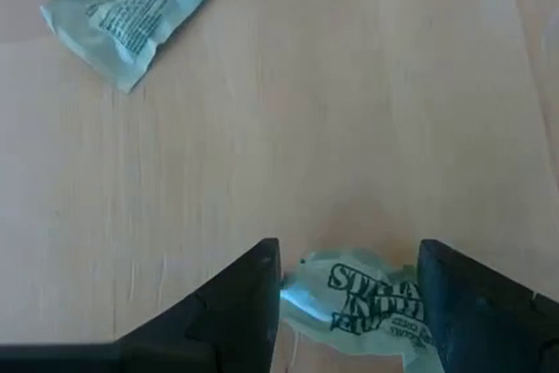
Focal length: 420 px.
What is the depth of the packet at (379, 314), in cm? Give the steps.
True size ~ 2.5 cm
Endpoints: (361, 354), (402, 267)
Size in pixels = sqrt((402 - 361)**2 + (354 - 267)**2) = 96 px
Distance = focal length * true size / size in pixels = 420 * 2.5 / 96 = 10.9 cm
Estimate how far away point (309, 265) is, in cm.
11.1
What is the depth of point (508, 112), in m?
0.12
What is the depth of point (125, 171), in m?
0.12
